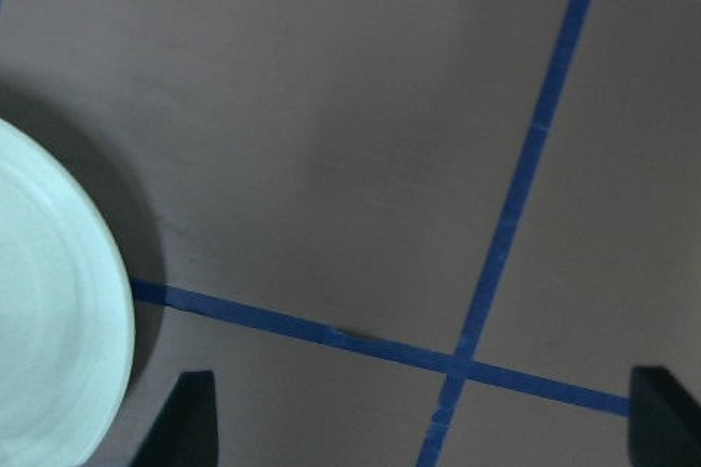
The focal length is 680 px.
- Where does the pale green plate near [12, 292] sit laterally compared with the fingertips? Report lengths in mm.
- Left: 161 mm
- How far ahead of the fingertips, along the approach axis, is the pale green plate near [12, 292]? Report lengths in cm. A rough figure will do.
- 12 cm
